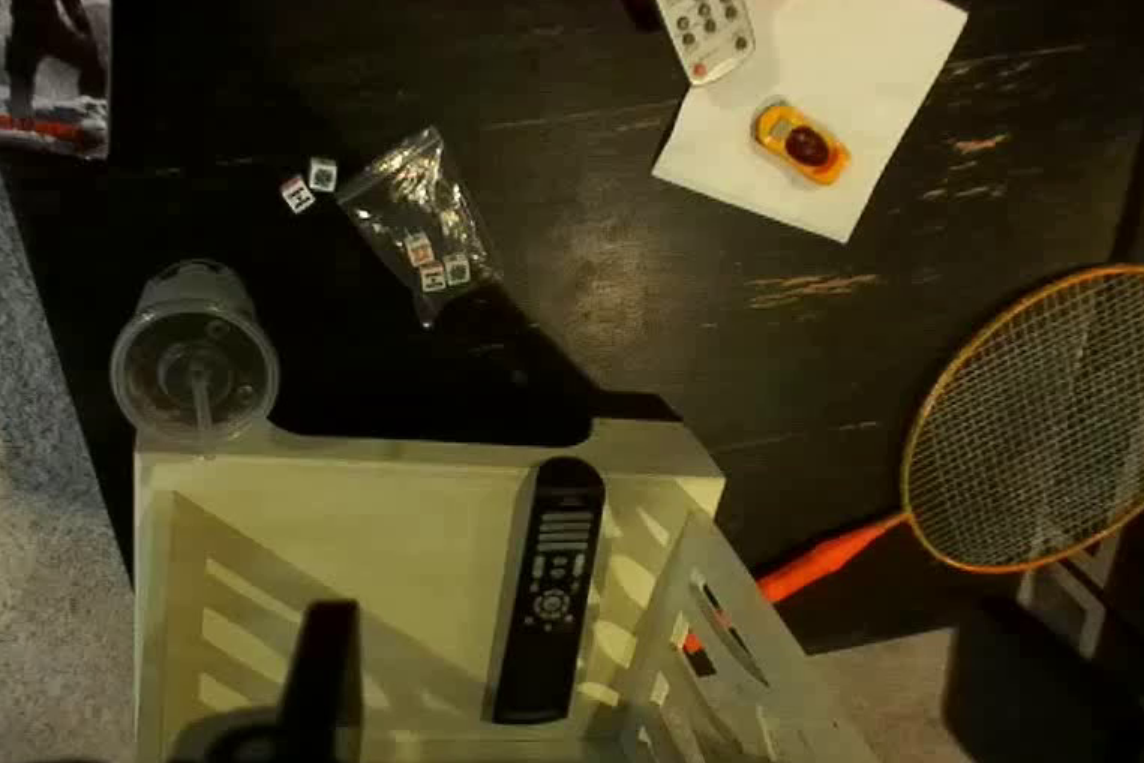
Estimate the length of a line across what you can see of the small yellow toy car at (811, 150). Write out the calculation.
Actual span ≈ 7.1 cm
Edge pixels: (759, 114), (840, 171)
Apparent span = √((840 - 759)² + (171 - 114)²) = 99 px
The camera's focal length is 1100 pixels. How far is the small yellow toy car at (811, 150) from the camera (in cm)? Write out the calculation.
Depth = focal length × actual span / apparent span = 1100 × 7.1 / 99 = 78.9 cm
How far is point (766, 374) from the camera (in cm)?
86.5
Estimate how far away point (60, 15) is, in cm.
58.7
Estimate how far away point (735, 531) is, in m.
0.945
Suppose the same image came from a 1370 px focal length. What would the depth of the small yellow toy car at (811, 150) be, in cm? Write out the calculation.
Depth = focal length × actual span / apparent span = 1370 × 7.1 / 99 = 98.3 cm
